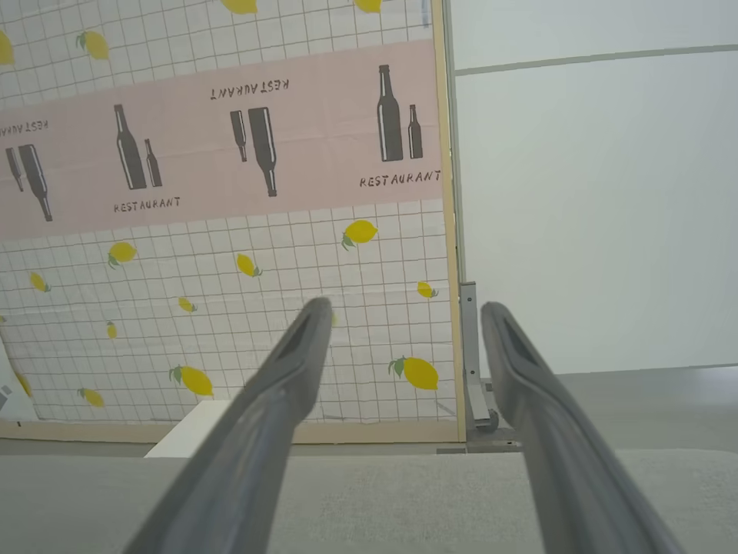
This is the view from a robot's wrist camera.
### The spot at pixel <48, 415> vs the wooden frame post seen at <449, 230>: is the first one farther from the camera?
yes

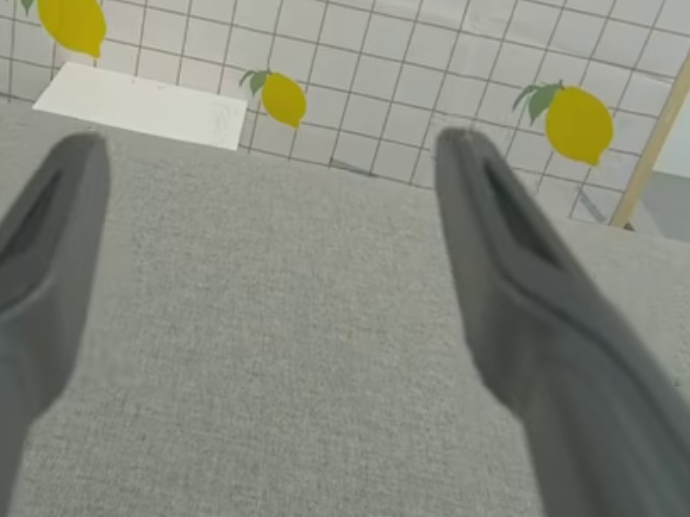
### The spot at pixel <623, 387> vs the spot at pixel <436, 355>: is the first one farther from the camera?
no

